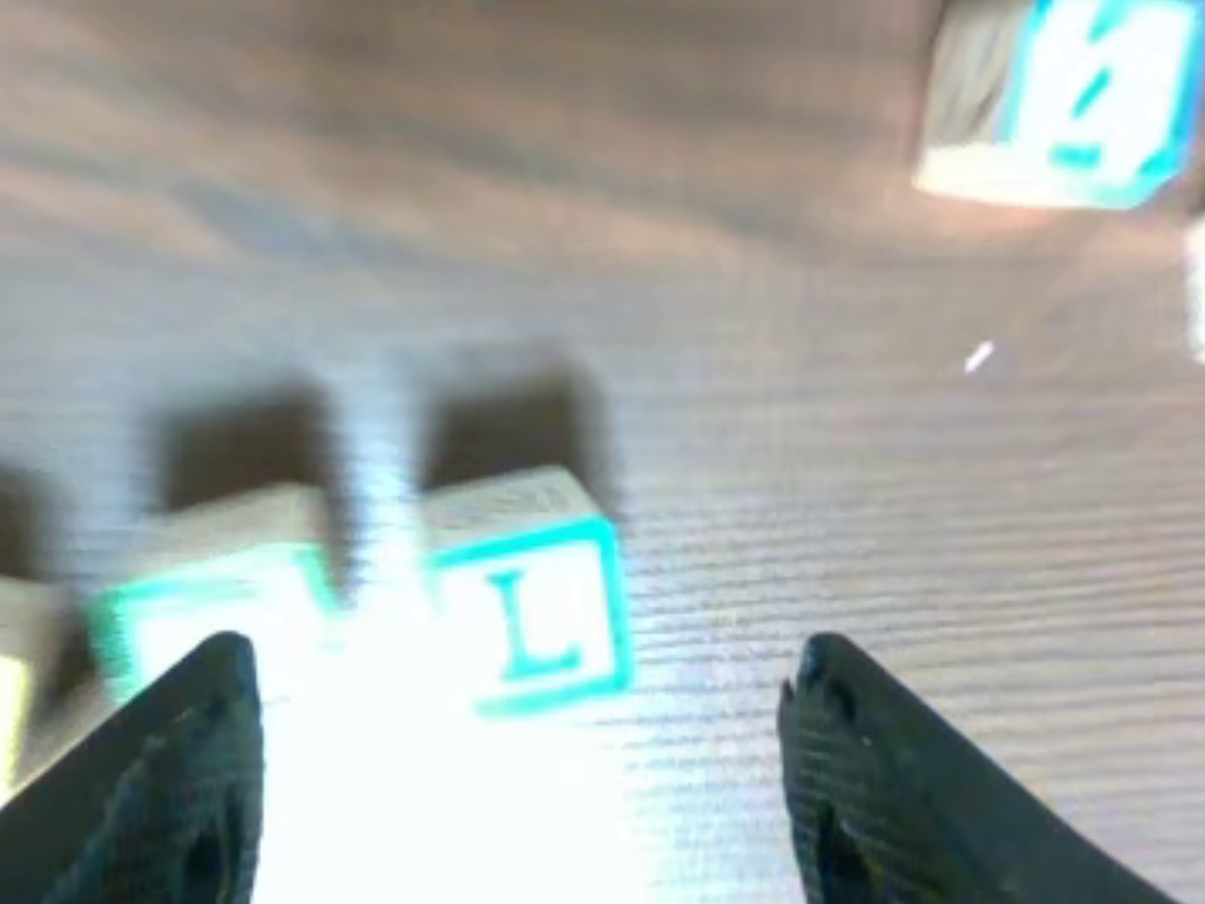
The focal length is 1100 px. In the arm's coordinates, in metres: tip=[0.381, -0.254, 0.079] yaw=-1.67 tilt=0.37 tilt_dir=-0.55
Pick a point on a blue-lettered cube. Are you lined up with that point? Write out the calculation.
Blue-lettered cube: pixel (524, 568)
Spot straight below the gripper: (421, 460)
Gap right in the image ≈ 0.012 m
Gap up in the image ≈ -0.008 m
Image right, in the arm's axes = (cos(yaw), sin(yaw)) = (cos(-1.67), sin(-1.67)) = (-0.099, -0.995)
Image up, in the arm's axes = (-sin(yaw), cos(yaw)) = (0.995, -0.099)
Move = gap right × image right + gap up × image up = 0.012 × (-0.099, -0.995) + (-0.008) × (0.995, -0.099) = (-0.009, -0.011) m
Target = tip + move = (0.381, -0.254) + (-0.009, -0.011) = (0.372, -0.265) m
Length of the move = √((-0.009)² + (-0.011)²) = 0.014 m
Lined up (within 0.02 m)? 0.014 < 0.02, so yes
